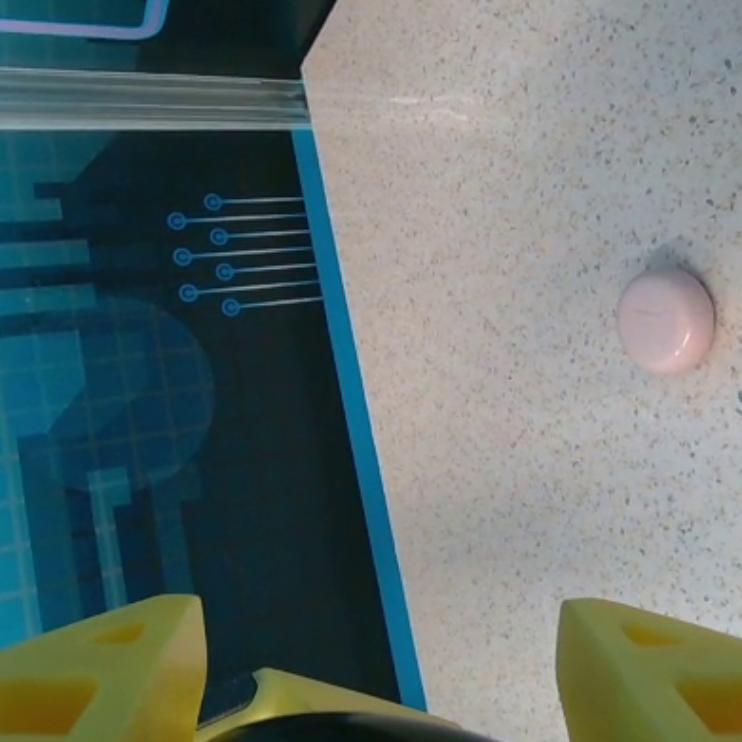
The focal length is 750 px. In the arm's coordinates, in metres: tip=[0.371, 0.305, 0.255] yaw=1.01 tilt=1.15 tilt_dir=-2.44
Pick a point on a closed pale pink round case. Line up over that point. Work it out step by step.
Closed pale pink round case: pixel (667, 319)
Going straight down, the gripper lands: right of the picture
Error right in the picture ~ -0.166 m
Error up in the picture ~ 0.007 m
Picture right, in the arm's axes = (cos(yaw), sin(yaw)) = (cos(1.01), sin(1.01)) = (0.532, 0.847)
Picture up, in the arm's axes = (-sin(yaw), cos(yaw)) = (-0.847, 0.532)
Move = error right * picture right + error up * picture up = -0.166 * (0.532, 0.847) + 0.007 * (-0.847, 0.532) = (-0.094, -0.137) m
Goal = tip + move = (0.371, 0.305) + (-0.094, -0.137) = (0.277, 0.168) m
Distance to move = sqrt((-0.094)**2 + (-0.137)**2) = 0.166 m
Already lined up (within 0.02 m)? 0.166 >= 0.02, so no
